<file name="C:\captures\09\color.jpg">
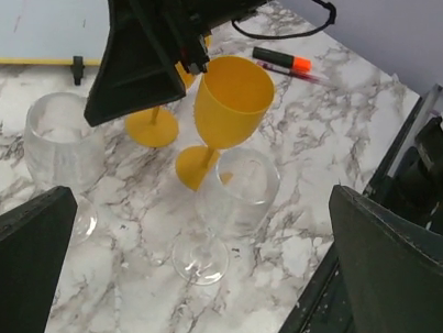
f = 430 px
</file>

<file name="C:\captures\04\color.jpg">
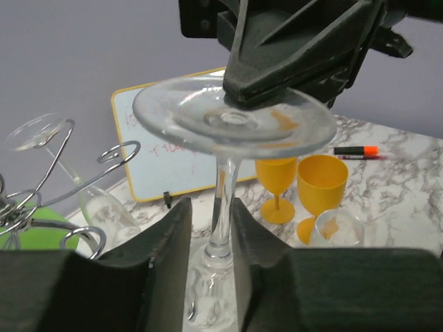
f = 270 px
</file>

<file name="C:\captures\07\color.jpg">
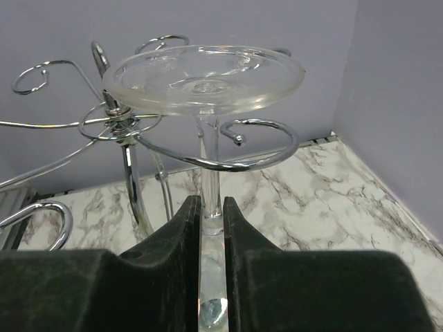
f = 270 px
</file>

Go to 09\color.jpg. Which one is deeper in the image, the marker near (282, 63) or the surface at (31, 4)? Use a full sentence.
In terms of distance to the camera, between the surface at (31, 4) and the marker near (282, 63) the larger belongs to the marker near (282, 63).

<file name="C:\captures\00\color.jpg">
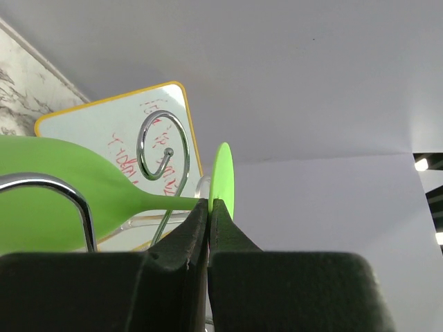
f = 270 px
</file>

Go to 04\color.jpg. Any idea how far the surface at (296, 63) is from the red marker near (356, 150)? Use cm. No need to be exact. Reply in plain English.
Straight-line distance, the surface at (296, 63) to the red marker near (356, 150): 67 cm.

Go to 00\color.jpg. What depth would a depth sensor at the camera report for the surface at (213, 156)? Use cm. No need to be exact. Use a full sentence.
Looking through the camera, the surface at (213, 156) is about 101 cm away.

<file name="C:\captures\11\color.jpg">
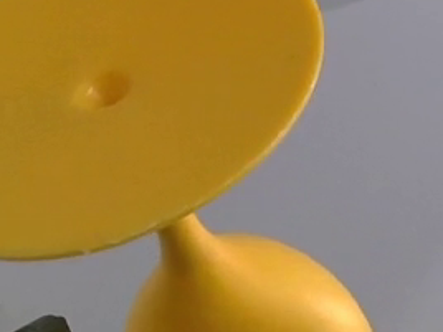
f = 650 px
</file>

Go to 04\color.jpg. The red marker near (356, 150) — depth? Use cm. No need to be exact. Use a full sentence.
The depth of the red marker near (356, 150) is 70 cm.

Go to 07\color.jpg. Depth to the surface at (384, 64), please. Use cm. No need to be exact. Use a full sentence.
The surface at (384, 64) sits 48 cm from the camera.

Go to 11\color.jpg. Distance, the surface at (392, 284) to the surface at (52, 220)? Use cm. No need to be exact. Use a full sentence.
The straight-line distance between the surface at (392, 284) and the surface at (52, 220) is 69 cm.

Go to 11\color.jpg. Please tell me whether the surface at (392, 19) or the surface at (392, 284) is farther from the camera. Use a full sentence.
Ranking the surface at (392, 19) and the surface at (392, 284) by depth, the farther comes out as the surface at (392, 19).

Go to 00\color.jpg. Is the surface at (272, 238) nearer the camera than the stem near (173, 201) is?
No

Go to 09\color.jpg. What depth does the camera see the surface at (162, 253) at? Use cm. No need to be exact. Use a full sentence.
The camera is separated from the surface at (162, 253) by 50 cm.

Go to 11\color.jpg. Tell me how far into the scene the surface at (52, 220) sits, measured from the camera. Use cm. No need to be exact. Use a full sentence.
The range from the camera to the surface at (52, 220) is 9 cm.

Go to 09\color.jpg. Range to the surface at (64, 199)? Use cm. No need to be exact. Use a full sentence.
From where the picture was taken, the surface at (64, 199) is about 14 cm away.

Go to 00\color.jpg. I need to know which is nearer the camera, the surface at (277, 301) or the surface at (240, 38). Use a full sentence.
Between the surface at (277, 301) and the surface at (240, 38), the one that comes first in depth is the surface at (277, 301).

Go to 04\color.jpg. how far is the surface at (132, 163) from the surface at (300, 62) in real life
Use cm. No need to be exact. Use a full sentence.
The estimated distance from the surface at (132, 163) to the surface at (300, 62) is 60 cm.

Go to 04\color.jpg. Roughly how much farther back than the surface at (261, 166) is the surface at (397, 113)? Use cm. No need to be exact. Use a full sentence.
The distance from the camera to the surface at (397, 113) exceeds that to the surface at (261, 166) by 29 cm.

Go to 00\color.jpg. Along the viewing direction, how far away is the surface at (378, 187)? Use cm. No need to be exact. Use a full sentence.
Measured from the camera, the surface at (378, 187) is 95 cm away.

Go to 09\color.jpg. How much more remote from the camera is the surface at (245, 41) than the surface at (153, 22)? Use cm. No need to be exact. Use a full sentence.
How much farther the surface at (245, 41) is than the surface at (153, 22) from the camera: 50 cm.

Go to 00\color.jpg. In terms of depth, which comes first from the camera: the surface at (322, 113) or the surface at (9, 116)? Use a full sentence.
Weighing the surface at (322, 113) against the surface at (9, 116) for camera distance, the nearer is the surface at (9, 116).

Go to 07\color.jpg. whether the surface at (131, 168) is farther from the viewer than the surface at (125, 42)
No

